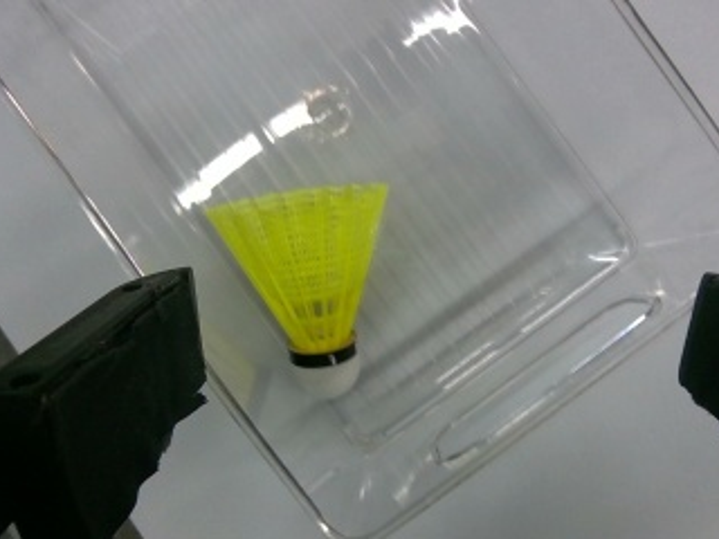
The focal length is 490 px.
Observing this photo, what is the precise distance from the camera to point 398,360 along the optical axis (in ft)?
0.69

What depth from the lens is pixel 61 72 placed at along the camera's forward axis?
218 mm

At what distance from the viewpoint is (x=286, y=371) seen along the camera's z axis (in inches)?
8.40

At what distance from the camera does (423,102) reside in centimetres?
21.0

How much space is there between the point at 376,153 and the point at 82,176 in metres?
0.13

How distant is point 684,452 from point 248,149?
9.19 inches

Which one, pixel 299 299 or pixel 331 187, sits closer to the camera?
pixel 299 299

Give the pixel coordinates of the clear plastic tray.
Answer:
[695, 192]

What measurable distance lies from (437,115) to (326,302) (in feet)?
0.31

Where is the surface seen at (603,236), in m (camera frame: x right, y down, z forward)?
(0.107, -0.014, 0.206)

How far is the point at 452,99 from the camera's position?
0.687 feet

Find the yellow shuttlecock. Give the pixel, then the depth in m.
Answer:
(306, 263), 0.191 m

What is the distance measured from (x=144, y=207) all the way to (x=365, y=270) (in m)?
0.10

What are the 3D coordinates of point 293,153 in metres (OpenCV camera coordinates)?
(-0.028, -0.050, 0.213)

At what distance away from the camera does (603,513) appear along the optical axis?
0.678ft

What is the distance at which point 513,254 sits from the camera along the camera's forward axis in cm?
20.8

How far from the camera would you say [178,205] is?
216 mm
